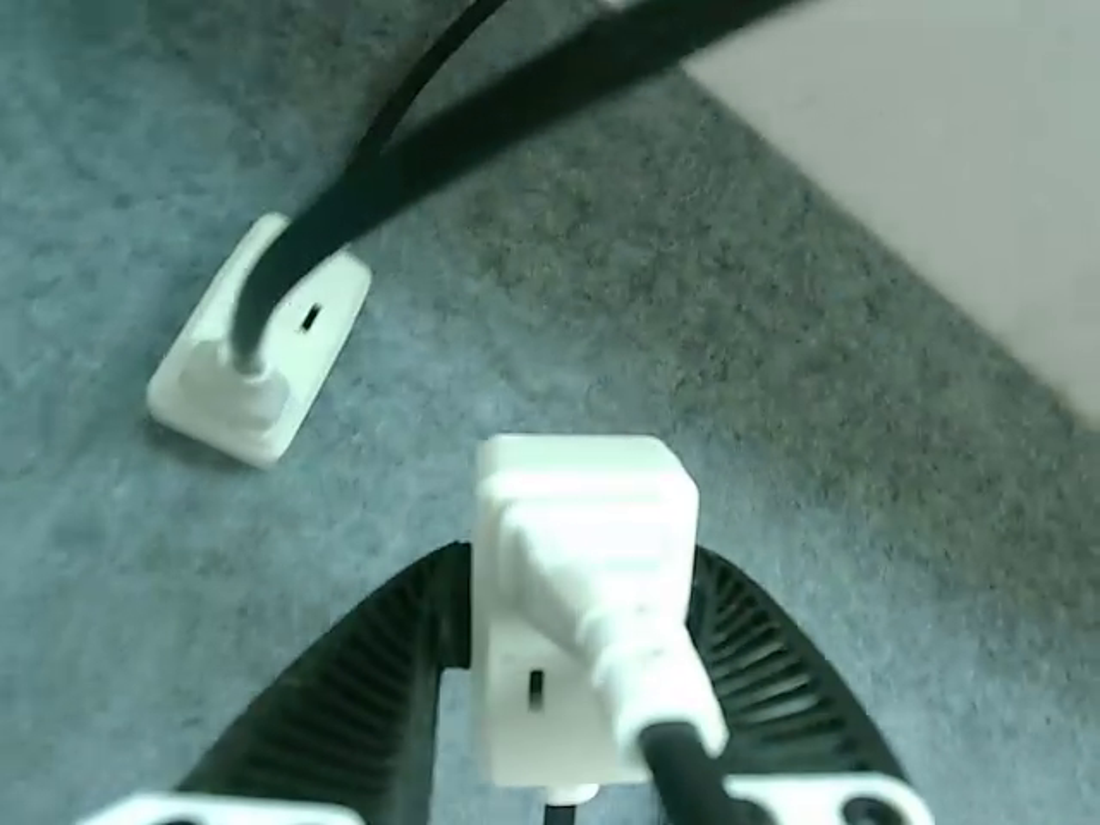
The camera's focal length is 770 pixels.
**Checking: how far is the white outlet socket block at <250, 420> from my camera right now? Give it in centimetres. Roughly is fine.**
I'd estimate 16 centimetres.

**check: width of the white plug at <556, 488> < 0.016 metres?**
No

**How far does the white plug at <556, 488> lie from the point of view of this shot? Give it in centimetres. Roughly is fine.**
About 11 centimetres from the camera.

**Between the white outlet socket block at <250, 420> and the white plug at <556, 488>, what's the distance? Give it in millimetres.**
About 88 millimetres.

